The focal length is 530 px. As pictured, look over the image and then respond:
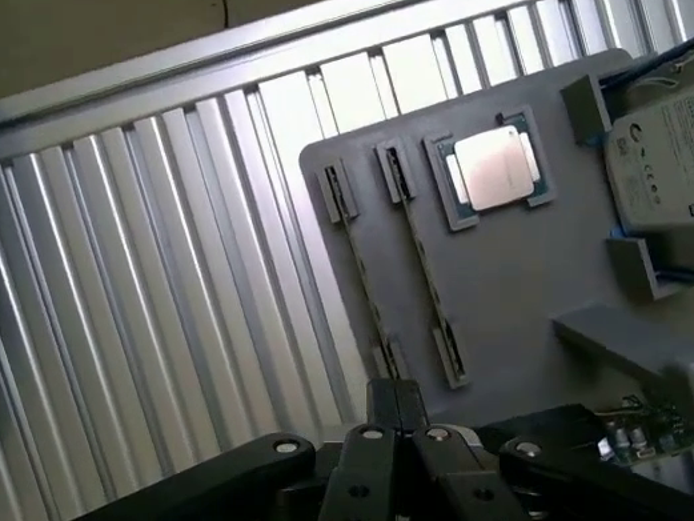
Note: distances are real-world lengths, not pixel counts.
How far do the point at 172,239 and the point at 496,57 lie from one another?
228 mm

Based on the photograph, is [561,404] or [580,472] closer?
[580,472]

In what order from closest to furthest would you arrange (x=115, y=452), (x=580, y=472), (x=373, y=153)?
(x=580, y=472) < (x=373, y=153) < (x=115, y=452)

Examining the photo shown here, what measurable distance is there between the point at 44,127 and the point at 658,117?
0.345 meters

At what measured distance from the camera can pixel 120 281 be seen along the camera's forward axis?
32.8 cm

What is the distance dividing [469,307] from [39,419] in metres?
0.280

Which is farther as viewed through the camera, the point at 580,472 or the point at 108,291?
the point at 108,291

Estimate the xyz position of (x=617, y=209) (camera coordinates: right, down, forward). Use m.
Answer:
(0.162, -0.030, 0.311)

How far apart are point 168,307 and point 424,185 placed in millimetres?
174

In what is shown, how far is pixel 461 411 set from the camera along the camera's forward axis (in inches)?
12.58

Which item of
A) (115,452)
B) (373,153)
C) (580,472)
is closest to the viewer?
(580,472)

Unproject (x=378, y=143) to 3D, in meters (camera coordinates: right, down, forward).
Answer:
(0.019, -0.070, 0.312)

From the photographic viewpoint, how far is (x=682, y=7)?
0.311m

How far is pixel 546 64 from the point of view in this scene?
12.38 inches

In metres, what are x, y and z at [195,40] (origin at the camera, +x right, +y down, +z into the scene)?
(-0.092, -0.134, 0.314)

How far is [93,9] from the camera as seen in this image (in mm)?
1160

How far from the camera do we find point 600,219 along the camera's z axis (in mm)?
312

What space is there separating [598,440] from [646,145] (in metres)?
0.146

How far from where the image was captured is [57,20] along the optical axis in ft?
3.818

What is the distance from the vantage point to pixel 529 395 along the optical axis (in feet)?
1.044

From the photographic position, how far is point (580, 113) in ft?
0.959

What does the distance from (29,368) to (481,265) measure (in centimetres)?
29.0

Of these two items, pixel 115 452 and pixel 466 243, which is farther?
pixel 115 452
